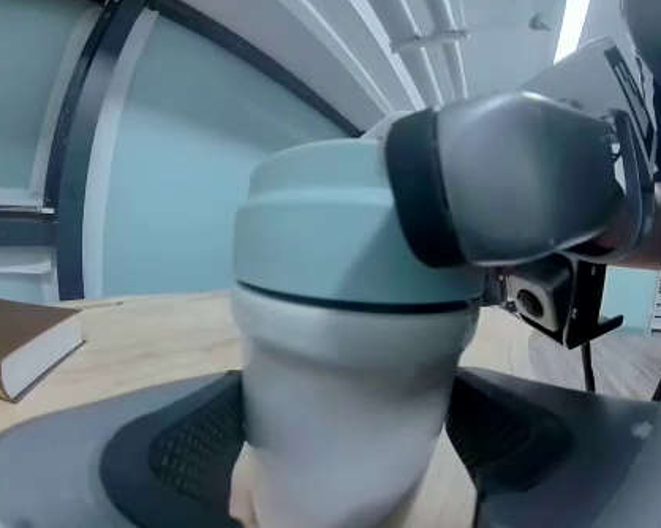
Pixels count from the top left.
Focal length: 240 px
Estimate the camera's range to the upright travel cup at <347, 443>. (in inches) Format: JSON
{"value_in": 2.1}
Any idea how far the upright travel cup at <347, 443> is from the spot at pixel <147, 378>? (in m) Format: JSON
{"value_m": 0.270}
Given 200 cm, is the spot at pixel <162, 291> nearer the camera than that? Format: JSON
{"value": true}
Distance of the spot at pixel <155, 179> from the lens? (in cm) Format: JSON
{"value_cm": 74.6}
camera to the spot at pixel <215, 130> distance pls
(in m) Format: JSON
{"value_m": 0.907}
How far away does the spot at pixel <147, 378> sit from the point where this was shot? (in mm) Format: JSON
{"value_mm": 214}
